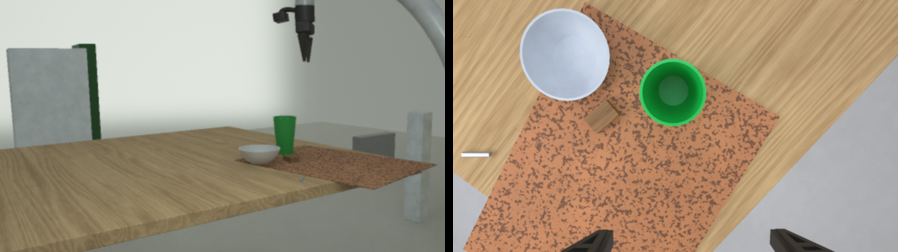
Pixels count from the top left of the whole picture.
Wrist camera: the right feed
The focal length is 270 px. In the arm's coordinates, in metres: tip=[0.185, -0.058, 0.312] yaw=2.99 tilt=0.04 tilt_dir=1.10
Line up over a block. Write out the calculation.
Block: pixel (602, 116)
Spot straight below the gripper: (680, 133)
Offset right in the image ≈ -0.110 m
Offset up in the image ≈ 0.027 m
Image right, in the arm's axes = (cos(yaw), sin(yaw)) = (cos(2.99), sin(2.99)) = (-0.989, 0.151)
Image up, in the arm's axes = (-sin(yaw), cos(yaw)) = (-0.151, -0.989)
Move = offset right × image right + offset up × image up = -0.110 × (-0.989, 0.151) + 0.027 × (-0.151, -0.989) = (0.105, -0.043) m
Target = tip + move = (0.185, -0.058) + (0.105, -0.043) = (0.290, -0.101) m
Length of the move = √(0.105² + (-0.043)²) = 0.113 m
Already lined up (within 0.02 m)? 0.113 ≥ 0.02, so no
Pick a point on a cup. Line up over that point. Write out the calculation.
Cup: pixel (672, 92)
Spot straight below the gripper: (680, 133)
Offset right in the image ≈ -0.011 m
Offset up in the image ≈ 0.059 m
Image right, in the arm's axes = (cos(yaw), sin(yaw)) = (cos(2.99), sin(2.99)) = (-0.989, 0.151)
Image up, in the arm's axes = (-sin(yaw), cos(yaw)) = (-0.151, -0.989)
Move = offset right × image right + offset up × image up = -0.011 × (-0.989, 0.151) + 0.059 × (-0.151, -0.989) = (0.002, -0.060) m
Target = tip + move = (0.185, -0.058) + (0.002, -0.060) = (0.187, -0.118) m
Length of the move = √(0.002² + (-0.060)²) = 0.060 m
Already lined up (within 0.02 m)? 0.060 ≥ 0.02, so no
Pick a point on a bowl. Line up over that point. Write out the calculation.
Bowl: pixel (564, 54)
Spot straight below the gripper: (680, 133)
Offset right in the image ≈ -0.162 m
Offset up in the image ≈ 0.112 m
Image right, in the arm's axes = (cos(yaw), sin(yaw)) = (cos(2.99), sin(2.99)) = (-0.989, 0.151)
Image up, in the arm's axes = (-sin(yaw), cos(yaw)) = (-0.151, -0.989)
Move = offset right × image right + offset up × image up = -0.162 × (-0.989, 0.151) + 0.112 × (-0.151, -0.989) = (0.143, -0.135) m
Target = tip + move = (0.185, -0.058) + (0.143, -0.135) = (0.328, -0.193) m
Length of the move = √(0.143² + (-0.135)²) = 0.197 m
Already lined up (within 0.02 m)? 0.197 ≥ 0.02, so no
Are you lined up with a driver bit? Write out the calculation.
Driver bit: pixel (477, 154)
Spot straight below the gripper: (680, 133)
Offset right in the image ≈ -0.298 m
Offset up in the image ≈ -0.029 m
Image right, in the arm's axes = (cos(yaw), sin(yaw)) = (cos(2.99), sin(2.99)) = (-0.989, 0.151)
Image up, in the arm's axes = (-sin(yaw), cos(yaw)) = (-0.151, -0.989)
Move = offset right × image right + offset up × image up = -0.298 × (-0.989, 0.151) + (-0.029) × (-0.151, -0.989) = (0.299, -0.016) m
Target = tip + move = (0.185, -0.058) + (0.299, -0.016) = (0.484, -0.074) m
Length of the move = √(0.299² + (-0.016)²) = 0.299 m
Lined up (within 0.02 m)? 0.299 ≥ 0.02, so no
